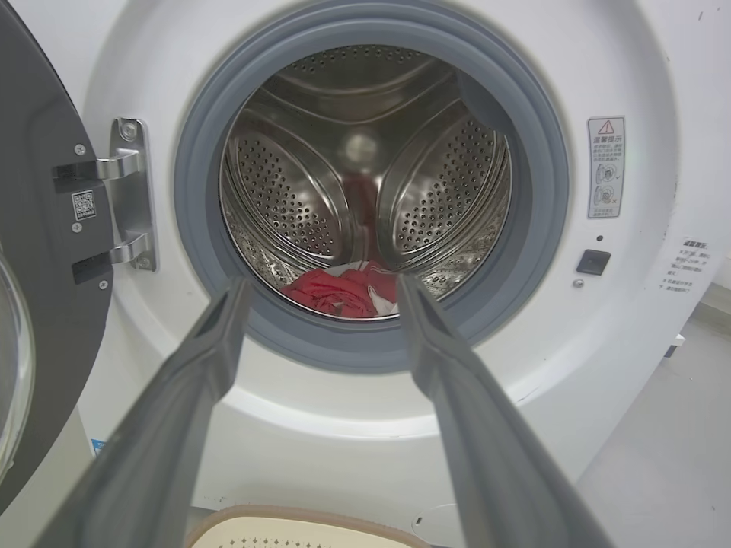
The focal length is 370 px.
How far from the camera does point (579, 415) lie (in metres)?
0.415

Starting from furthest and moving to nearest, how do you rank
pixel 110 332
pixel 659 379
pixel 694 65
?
1. pixel 659 379
2. pixel 110 332
3. pixel 694 65

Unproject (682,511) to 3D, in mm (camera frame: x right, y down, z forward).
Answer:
(567, 425, 701)

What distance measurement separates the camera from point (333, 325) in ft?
1.508

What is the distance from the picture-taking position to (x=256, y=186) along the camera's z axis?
0.712 metres

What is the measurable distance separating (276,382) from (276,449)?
3.62 inches

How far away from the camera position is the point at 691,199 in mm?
302

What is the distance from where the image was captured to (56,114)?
22.2cm

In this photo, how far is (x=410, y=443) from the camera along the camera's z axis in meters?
0.438

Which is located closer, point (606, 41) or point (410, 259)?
point (606, 41)

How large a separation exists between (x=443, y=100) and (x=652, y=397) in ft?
2.925

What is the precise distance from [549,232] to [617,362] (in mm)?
153

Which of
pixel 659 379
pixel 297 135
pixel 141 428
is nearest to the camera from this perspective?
pixel 141 428

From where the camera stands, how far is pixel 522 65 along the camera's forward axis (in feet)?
0.907

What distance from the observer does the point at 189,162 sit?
1.006ft

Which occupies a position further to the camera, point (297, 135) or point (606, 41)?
point (297, 135)

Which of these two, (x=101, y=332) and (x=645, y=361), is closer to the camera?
(x=101, y=332)

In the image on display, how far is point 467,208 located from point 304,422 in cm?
50.3

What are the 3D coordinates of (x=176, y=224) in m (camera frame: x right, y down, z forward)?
(-0.178, -0.047, 0.336)

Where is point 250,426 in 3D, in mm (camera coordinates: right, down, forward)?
(-135, 179, 432)

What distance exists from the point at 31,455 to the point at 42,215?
19.3 cm

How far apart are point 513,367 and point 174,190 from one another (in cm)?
37.7

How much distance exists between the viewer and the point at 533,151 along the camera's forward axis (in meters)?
0.303
